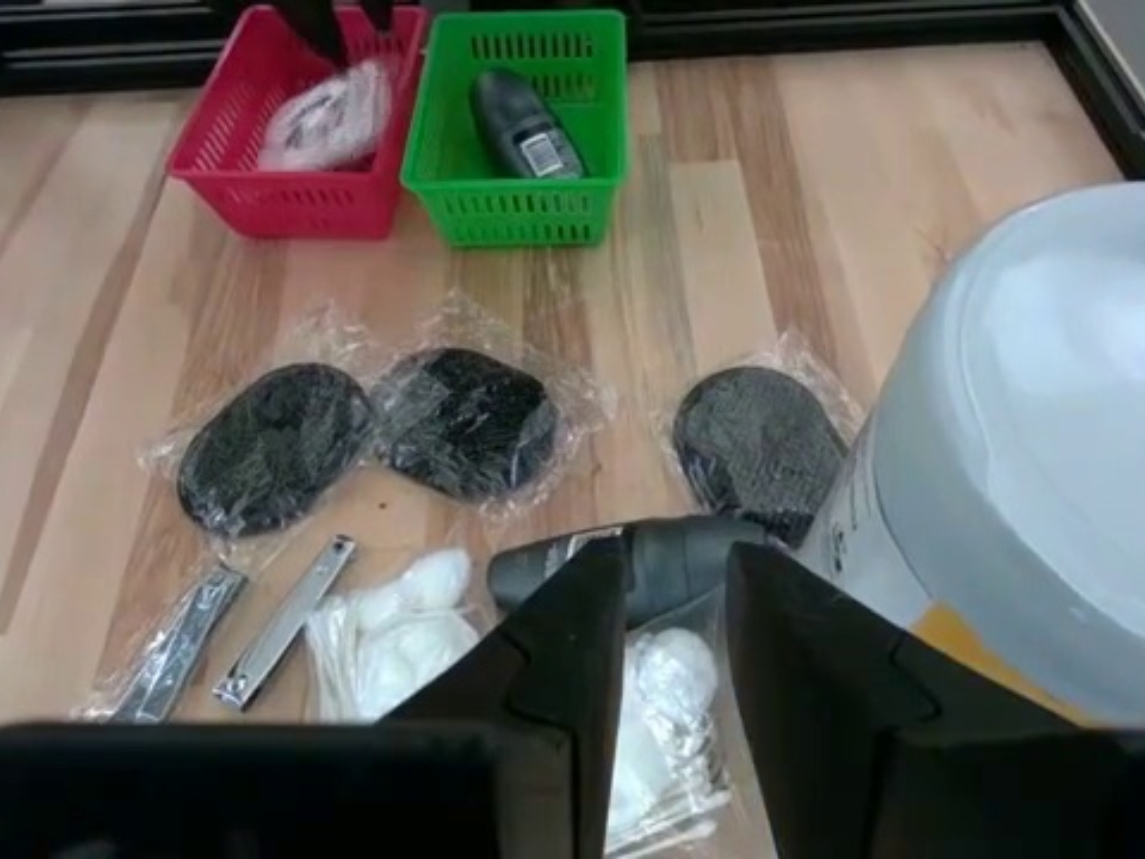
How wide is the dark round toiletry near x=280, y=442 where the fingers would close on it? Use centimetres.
~9.6 centimetres
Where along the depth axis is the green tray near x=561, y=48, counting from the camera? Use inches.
~18.3 inches
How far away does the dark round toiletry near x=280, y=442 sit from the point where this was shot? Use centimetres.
~36.4 centimetres
